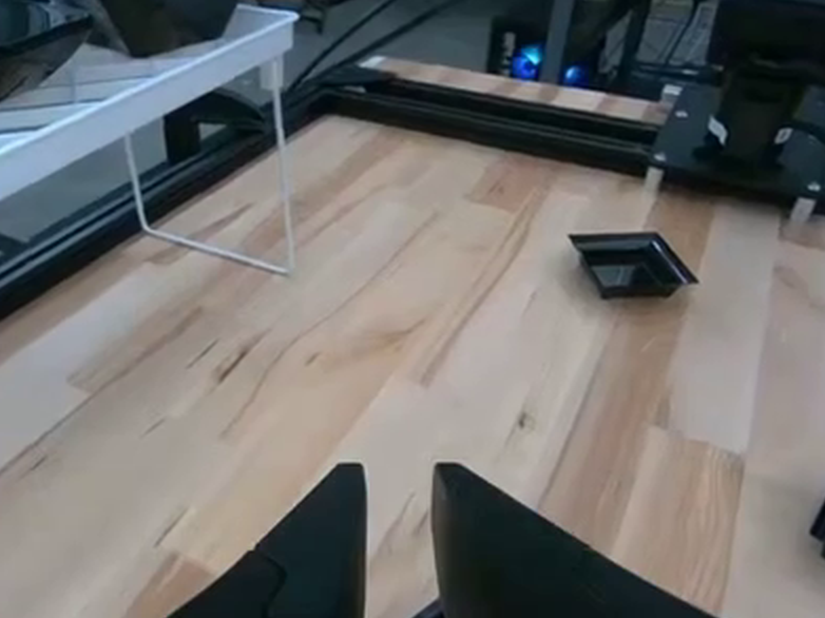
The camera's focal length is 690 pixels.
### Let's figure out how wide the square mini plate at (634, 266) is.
I'd estimate 6.1 centimetres.

